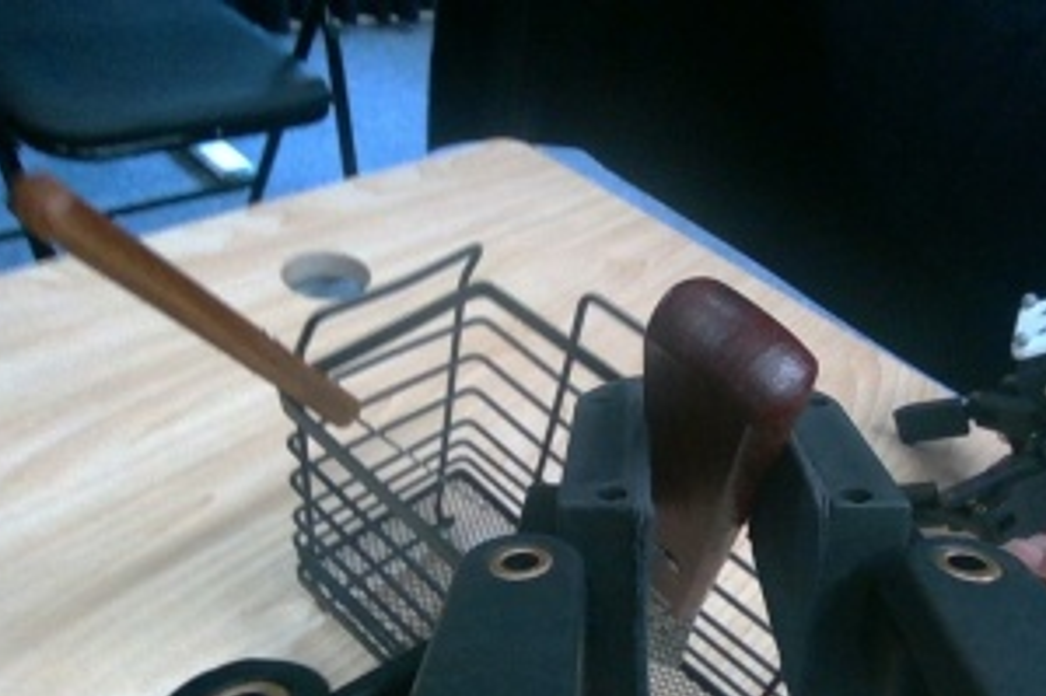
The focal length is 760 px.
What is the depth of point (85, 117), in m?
0.85
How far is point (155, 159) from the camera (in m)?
1.50
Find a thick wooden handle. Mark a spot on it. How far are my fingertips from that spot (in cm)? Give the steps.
Where the fingertips would meet: at (694, 470), depth ≈ 11.4 cm
Thick wooden handle: at (54, 215), depth ≈ 13.9 cm
Ahead = object depth − fingertip depth = 13.9 − 11.4 = 2.5 cm
Right of the fingertips ≈ -11.6 cm
Down from the fingertips ≈ -4.5 cm
Distance = √(ahead² + right² + down²) = √(2.5² + (-11.6)² + (-4.5)²) = 12.7 cm
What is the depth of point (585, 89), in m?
1.54
